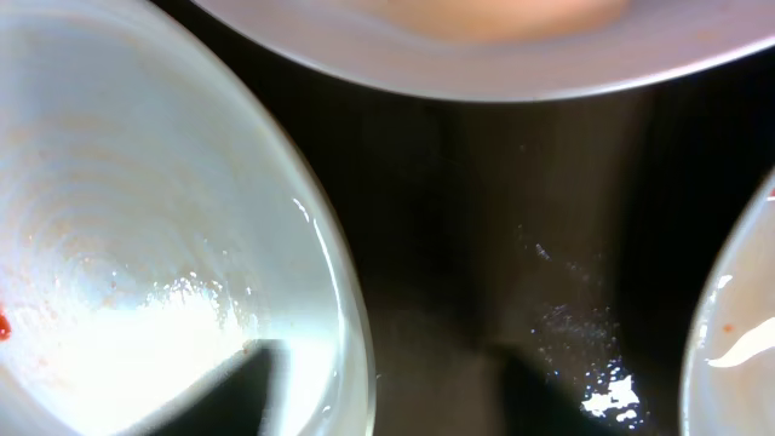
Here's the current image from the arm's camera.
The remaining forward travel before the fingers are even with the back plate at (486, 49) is two centimetres.
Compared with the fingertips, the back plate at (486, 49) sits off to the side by two centimetres right.
